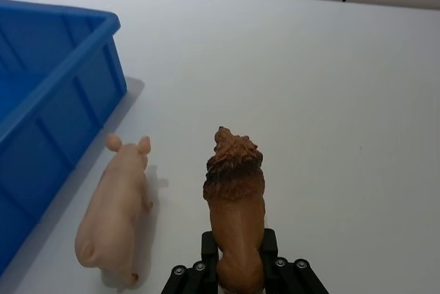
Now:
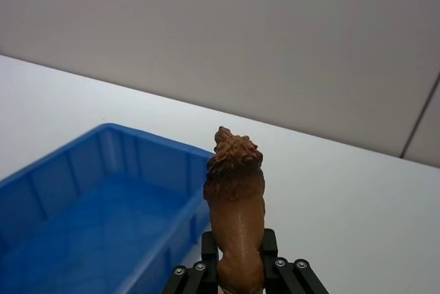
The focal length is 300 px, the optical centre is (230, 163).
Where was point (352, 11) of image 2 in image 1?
out of view
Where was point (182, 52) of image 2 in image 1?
out of view
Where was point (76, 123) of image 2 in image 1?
out of view
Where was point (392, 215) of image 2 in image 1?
[332, 61]
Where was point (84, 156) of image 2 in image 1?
out of view
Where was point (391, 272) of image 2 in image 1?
[331, 116]
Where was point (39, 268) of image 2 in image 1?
out of view
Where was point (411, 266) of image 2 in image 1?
[352, 106]
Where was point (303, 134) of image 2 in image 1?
out of view
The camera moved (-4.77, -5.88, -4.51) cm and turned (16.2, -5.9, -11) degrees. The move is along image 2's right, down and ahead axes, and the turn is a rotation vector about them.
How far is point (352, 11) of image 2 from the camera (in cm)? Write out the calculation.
Match in image 1: out of view, so can't triangulate
Estimated depth ≈ 41.8 cm
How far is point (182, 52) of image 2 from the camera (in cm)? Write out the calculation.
Match in image 1: out of view, so can't triangulate
Estimated depth ≈ 56.2 cm
